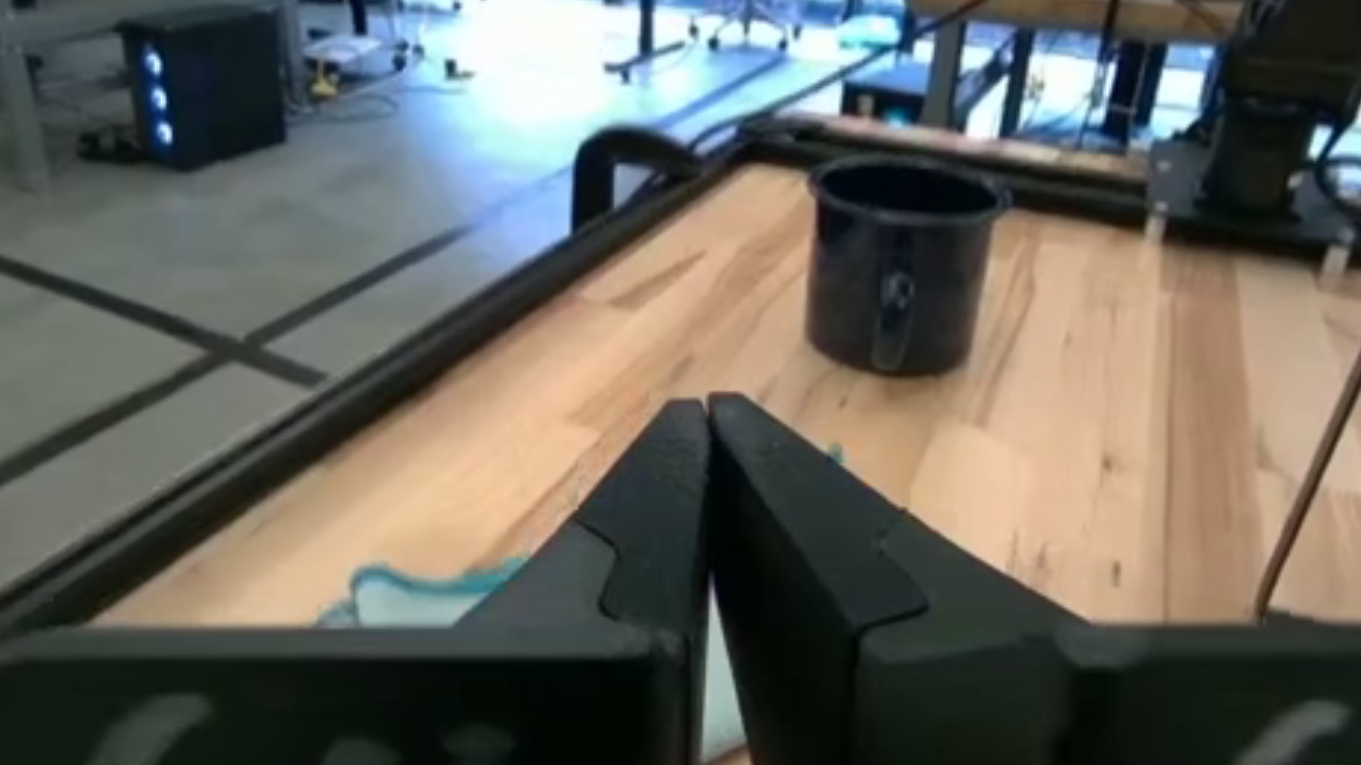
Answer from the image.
toward the cloth at column 395, row 600, the camera-relative depth direction for the black mug: closer
To place the black mug at the cloth at column 395, row 600, the robot would have to move it horizontally to the left in the image.
Vertical direction in the photo, the cloth at column 395, row 600 to the black mug: up.
